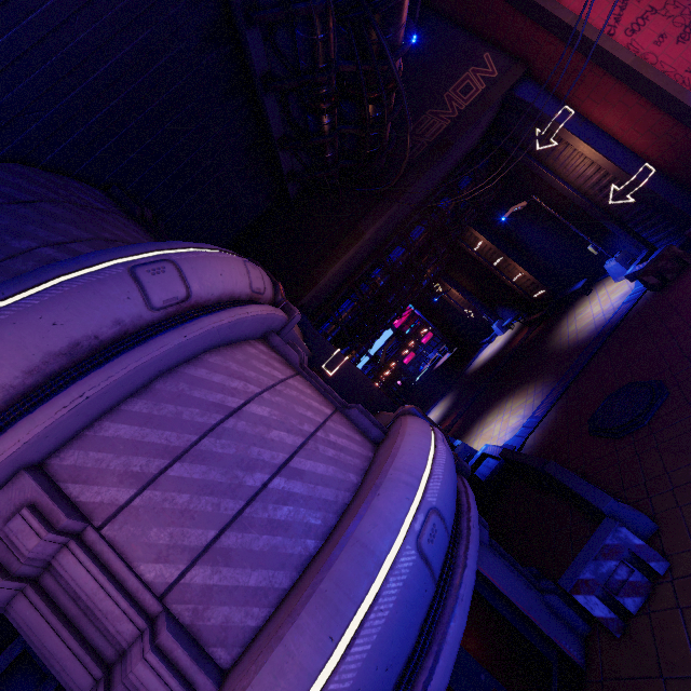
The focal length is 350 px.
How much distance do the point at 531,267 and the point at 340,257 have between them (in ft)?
50.5

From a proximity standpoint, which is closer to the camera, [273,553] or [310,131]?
[273,553]

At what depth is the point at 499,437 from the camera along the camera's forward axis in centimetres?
1452

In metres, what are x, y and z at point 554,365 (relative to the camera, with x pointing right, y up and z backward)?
(9.31, -0.89, -15.39)

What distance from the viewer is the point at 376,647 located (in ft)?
10.2

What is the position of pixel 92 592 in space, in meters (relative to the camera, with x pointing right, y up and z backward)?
(-2.56, -2.49, -3.49)

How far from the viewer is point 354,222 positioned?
41.9ft

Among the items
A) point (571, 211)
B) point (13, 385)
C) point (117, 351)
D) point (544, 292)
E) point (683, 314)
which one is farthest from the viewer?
point (544, 292)

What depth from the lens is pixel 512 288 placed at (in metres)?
25.8

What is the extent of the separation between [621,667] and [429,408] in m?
26.2

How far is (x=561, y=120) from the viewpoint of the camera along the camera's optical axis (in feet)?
45.2

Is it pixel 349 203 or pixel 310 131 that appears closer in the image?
pixel 310 131

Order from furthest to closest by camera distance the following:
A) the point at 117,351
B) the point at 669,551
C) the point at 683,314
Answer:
the point at 683,314
the point at 669,551
the point at 117,351

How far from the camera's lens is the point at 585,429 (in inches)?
399

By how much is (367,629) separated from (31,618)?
3.36 metres

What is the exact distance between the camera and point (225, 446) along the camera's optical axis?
4.43 metres

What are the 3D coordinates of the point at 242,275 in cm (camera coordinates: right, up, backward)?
(-176, 119, -590)

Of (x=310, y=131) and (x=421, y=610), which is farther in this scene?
(x=310, y=131)

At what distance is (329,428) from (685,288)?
1311 cm

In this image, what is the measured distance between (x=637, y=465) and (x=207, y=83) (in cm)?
1277

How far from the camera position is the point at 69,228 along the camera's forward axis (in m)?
5.46

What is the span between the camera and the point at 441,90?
45.4 ft

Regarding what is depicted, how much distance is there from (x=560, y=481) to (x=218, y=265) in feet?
27.9
